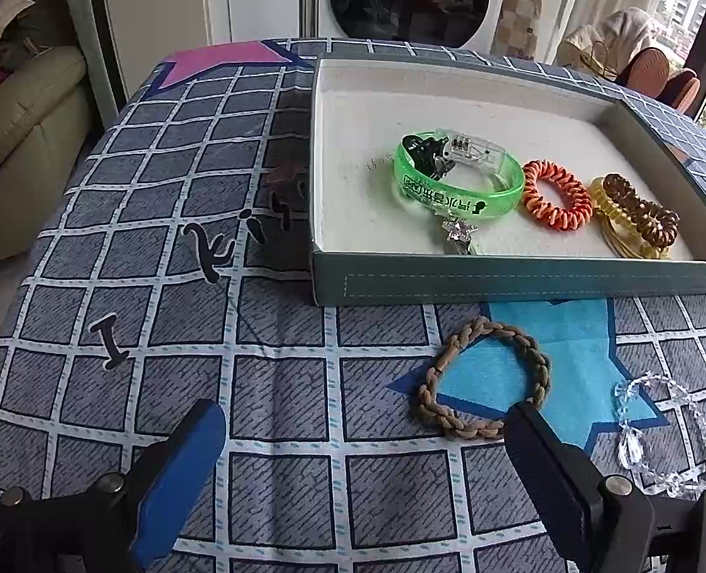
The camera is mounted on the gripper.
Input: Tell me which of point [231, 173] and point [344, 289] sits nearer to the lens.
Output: point [344, 289]
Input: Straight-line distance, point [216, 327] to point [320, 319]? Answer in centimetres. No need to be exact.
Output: 4
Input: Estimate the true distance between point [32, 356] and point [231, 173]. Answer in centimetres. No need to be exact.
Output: 15
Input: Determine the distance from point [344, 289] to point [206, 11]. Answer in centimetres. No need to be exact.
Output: 92
